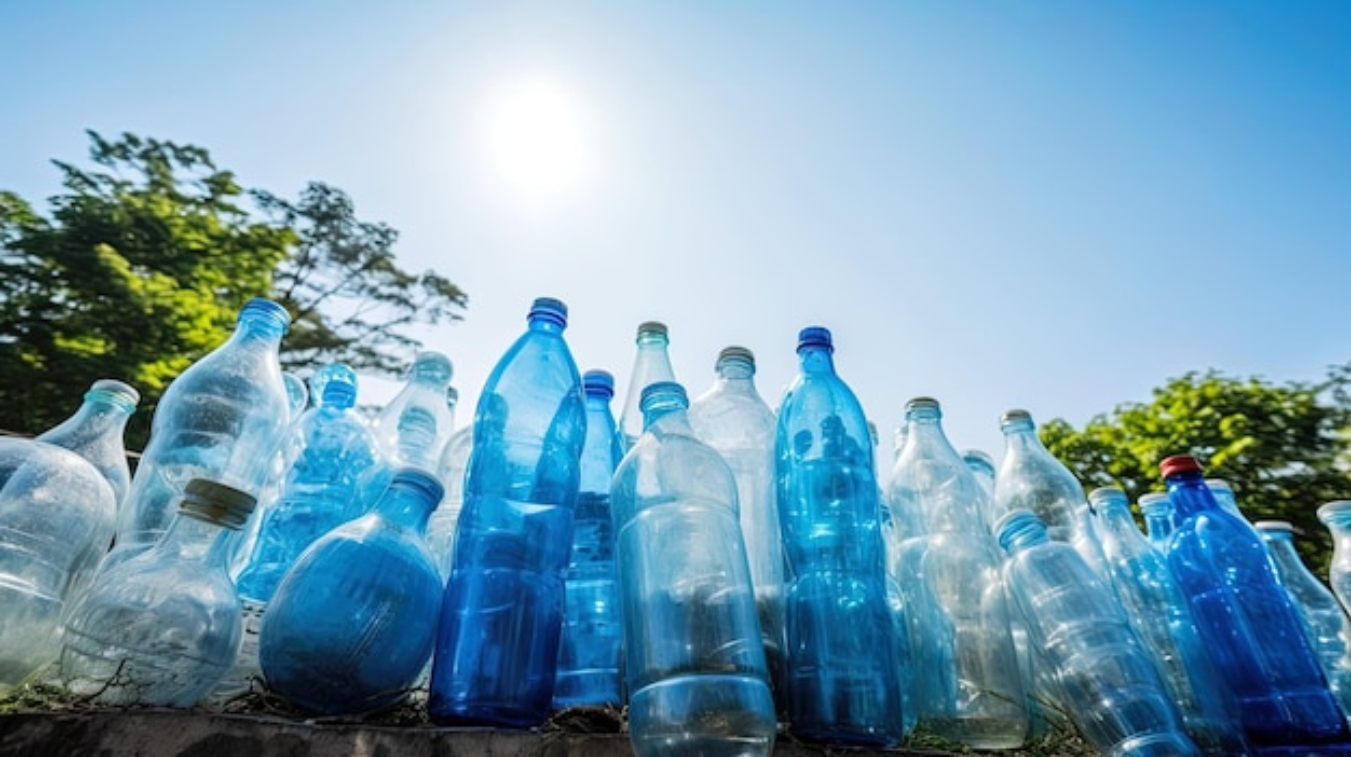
[request] camera to the spot at (309, 445) longer than camera to the glass bottle at (514, 535)?
[reply] yes
[request] Which lies at a shorter distance from the camera: the spot at (536, 441) or the spot at (678, 568)?
[reply] The closer one is the spot at (678, 568).
[request] Would you say the spot at (199, 514) sits under 130 cm away from the camera?
[reply] yes
